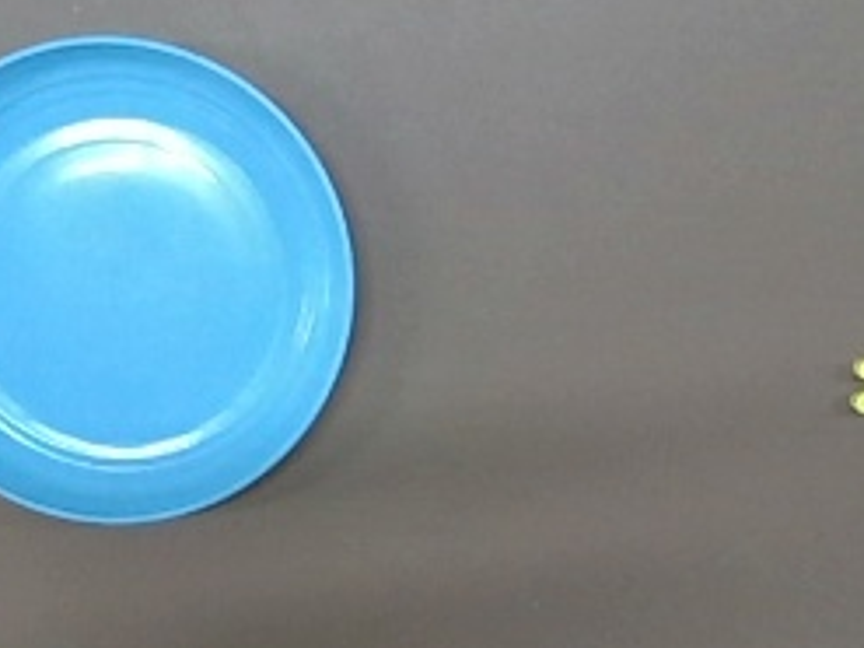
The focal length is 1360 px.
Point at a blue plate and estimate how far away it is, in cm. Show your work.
Location: (113, 278)
Endpoints: (110, 40), (110, 523)
Size in the image = 523 - 40 = 483 px
True size ≈ 19.7 cm
Depth = focal length * true size / size in the image = 1360 * 19.7 / 483 = 55.5 cm
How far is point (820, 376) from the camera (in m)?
0.58
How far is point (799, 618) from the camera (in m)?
0.60
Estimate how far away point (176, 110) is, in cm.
55.2
